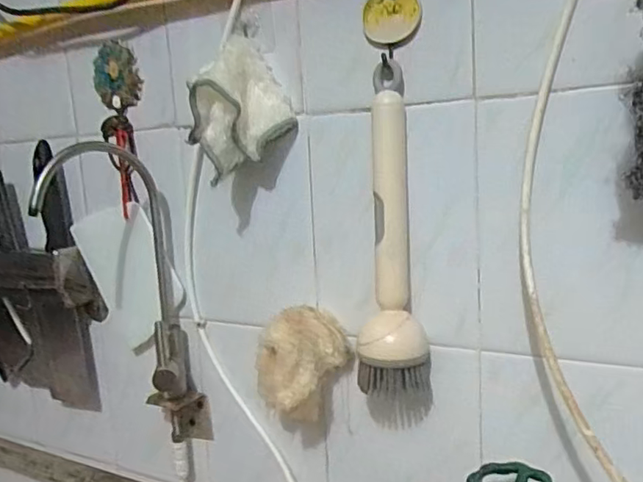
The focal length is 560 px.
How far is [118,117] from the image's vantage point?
60.9 centimetres

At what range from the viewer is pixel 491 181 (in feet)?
1.415

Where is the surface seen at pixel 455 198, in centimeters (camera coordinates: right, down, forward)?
(10.8, -3.4, 44.9)

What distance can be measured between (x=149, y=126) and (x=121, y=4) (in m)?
0.117

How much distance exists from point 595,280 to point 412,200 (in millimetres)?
153

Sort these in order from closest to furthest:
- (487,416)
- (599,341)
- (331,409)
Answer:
(599,341)
(487,416)
(331,409)

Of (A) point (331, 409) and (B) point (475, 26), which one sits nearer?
(B) point (475, 26)

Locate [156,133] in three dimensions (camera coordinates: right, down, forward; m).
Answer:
(-0.171, -0.112, 0.590)

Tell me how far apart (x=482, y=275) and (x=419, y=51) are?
0.608 feet

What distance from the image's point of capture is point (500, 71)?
0.413m

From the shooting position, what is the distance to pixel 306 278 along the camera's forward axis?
530mm

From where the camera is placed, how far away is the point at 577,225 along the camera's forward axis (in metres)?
0.404

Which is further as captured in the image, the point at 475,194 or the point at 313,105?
the point at 313,105

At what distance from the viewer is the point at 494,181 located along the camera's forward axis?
1.412 feet

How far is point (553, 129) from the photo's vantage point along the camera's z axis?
40.2 centimetres

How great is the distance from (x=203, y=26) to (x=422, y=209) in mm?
299

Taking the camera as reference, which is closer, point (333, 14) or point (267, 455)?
point (333, 14)

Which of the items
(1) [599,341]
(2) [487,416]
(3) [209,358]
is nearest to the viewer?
(1) [599,341]

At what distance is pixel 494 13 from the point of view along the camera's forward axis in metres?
0.408

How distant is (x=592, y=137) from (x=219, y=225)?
0.354m

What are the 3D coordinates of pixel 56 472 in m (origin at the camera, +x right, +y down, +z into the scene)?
(-0.320, 0.281, 0.692)

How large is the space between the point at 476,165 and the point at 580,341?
155 mm

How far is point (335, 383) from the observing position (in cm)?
53.1
